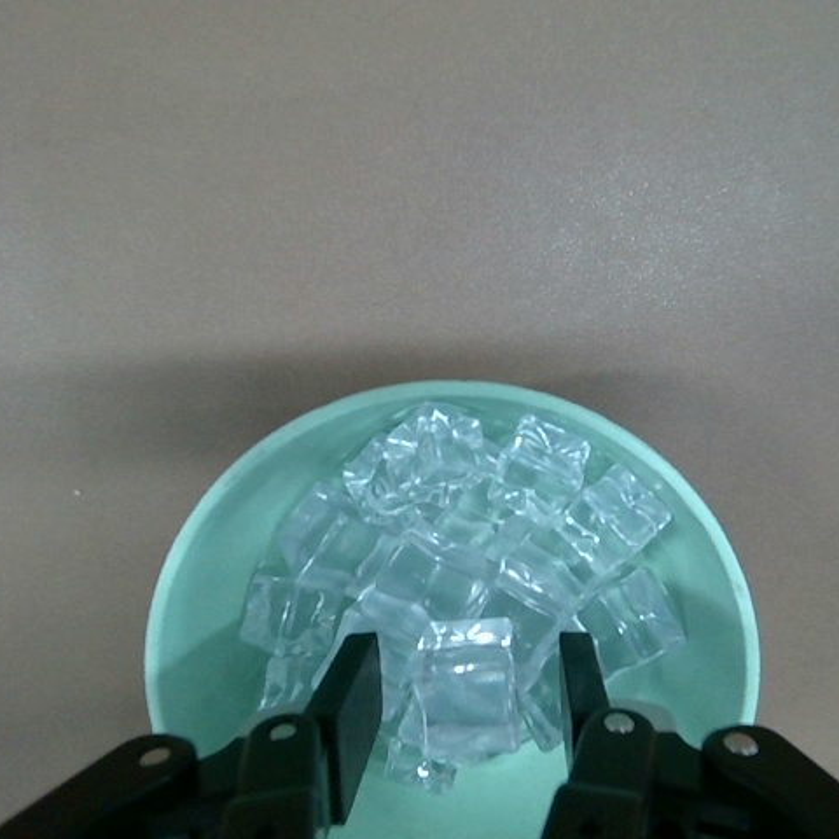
**Determine the physical width of the ice at column 460, row 721. Report lengths in inches. A rough figure will do.**
Around 1 inch, I'd say.

